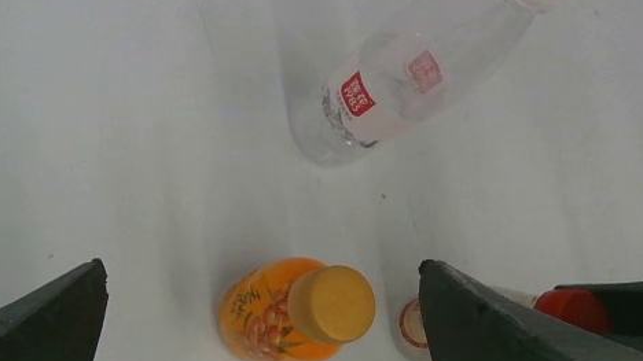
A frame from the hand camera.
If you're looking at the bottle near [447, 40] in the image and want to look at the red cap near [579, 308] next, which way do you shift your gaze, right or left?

right

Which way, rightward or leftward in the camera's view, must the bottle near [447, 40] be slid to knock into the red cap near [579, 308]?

rightward

